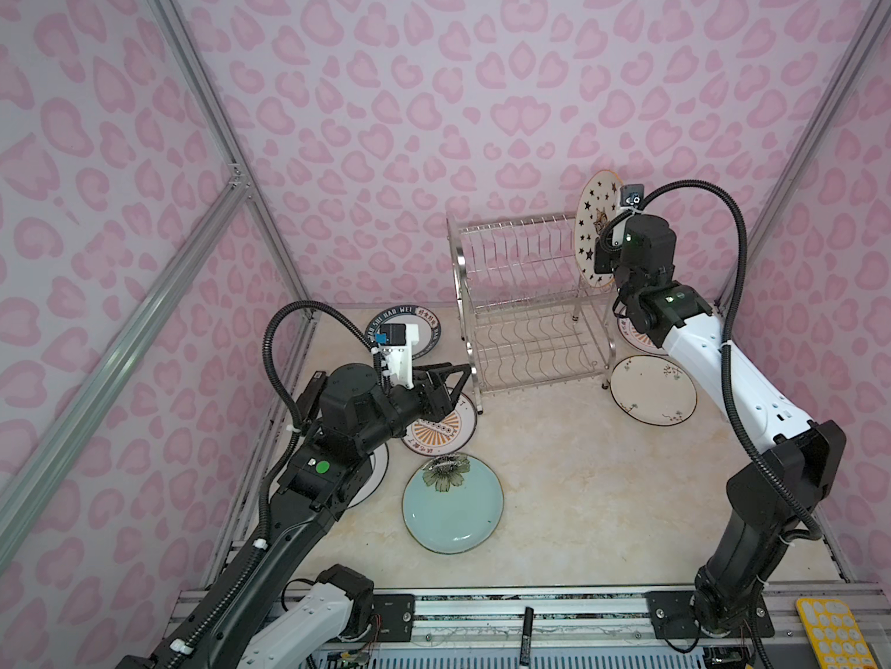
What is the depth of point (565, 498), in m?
0.89
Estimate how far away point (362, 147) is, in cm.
93.4
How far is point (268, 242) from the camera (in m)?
1.07
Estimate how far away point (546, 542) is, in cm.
83.2
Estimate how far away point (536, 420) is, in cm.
100.0
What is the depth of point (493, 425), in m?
0.99
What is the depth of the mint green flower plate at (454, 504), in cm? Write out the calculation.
Edge pixels: (401, 504), (506, 504)
Actual size ≈ 20.6 cm
Apparent size = 506 - 401 = 105 px
Focal length ≈ 440 px
Depth = focal length * actual size / apparent size = 440 * 20.6 / 105 = 86.3 cm
